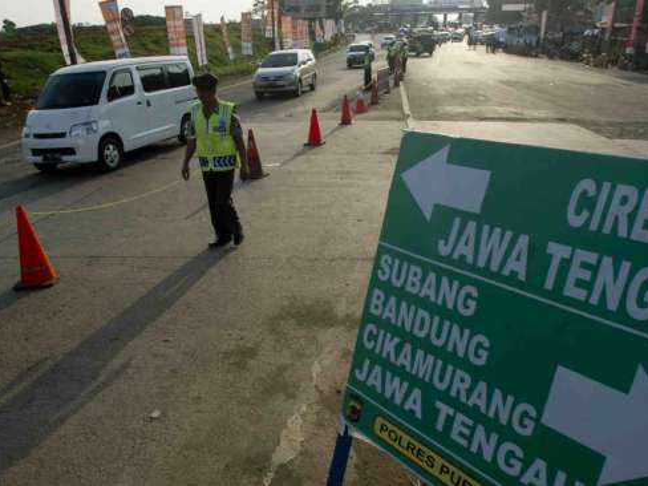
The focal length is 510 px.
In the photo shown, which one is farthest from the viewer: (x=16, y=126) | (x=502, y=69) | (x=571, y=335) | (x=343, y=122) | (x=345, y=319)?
(x=502, y=69)

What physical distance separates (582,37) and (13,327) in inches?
2173

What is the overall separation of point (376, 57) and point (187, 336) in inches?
1897

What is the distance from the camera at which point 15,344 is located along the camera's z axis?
15.4 feet

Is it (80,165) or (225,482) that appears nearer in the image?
(225,482)

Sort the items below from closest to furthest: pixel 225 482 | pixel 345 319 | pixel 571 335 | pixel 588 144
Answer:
1. pixel 571 335
2. pixel 225 482
3. pixel 345 319
4. pixel 588 144

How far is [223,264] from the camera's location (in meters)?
6.05

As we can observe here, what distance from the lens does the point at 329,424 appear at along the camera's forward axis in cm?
342

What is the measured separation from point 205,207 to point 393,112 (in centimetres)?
1018

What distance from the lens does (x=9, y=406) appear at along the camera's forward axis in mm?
3864

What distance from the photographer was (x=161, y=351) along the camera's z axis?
14.5 feet

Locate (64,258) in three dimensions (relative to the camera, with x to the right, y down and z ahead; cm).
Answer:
(-320, 19, 662)

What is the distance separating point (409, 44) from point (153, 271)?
157 ft

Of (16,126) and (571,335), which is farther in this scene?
(16,126)

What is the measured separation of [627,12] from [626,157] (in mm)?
49895

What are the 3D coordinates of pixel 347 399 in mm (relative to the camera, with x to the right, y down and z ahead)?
(111, 725, 2372)

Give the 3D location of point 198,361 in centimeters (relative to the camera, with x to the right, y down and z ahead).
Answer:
(-100, 96, 422)

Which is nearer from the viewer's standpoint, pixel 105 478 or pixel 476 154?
pixel 476 154

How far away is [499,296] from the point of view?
183cm

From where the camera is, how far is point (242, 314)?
4.93m

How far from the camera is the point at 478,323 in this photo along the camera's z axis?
1.90 m

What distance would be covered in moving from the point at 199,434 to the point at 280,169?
753 centimetres

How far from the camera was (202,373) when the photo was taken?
4.05 meters
